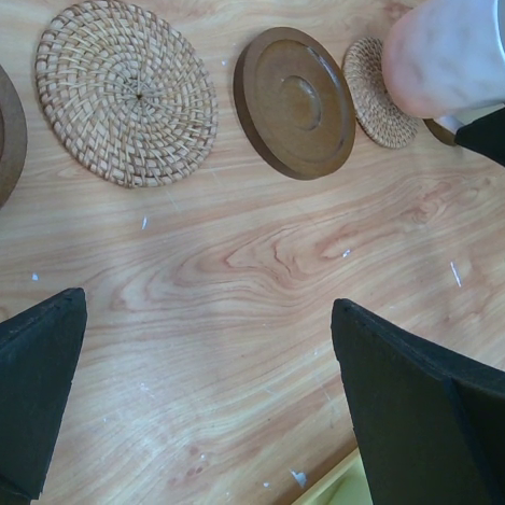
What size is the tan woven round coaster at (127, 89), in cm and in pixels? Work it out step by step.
Actual span: about 10.7 cm
Edges: (69, 8), (182, 177)
Span in pixels = sqrt((182 - 69)^2 + (177 - 8)^2) = 203 px
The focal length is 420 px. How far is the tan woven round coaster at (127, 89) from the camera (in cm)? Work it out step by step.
Depth = focal length * actual span / span in pixels = 420 * 10.7 / 203 = 22.1 cm
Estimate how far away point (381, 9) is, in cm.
38.7
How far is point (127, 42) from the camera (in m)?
0.234
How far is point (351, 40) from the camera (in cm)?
35.6
